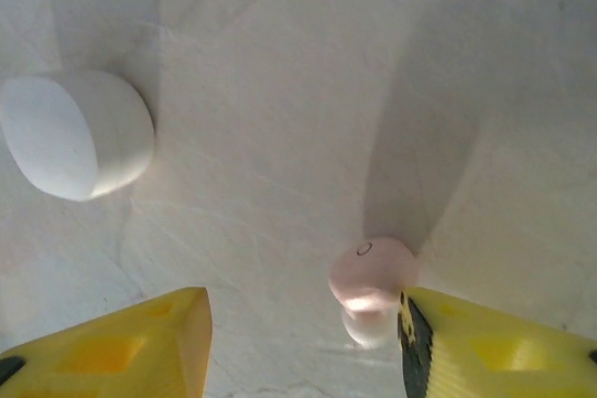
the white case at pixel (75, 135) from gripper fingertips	0.082 m.
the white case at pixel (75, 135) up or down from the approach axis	Up.
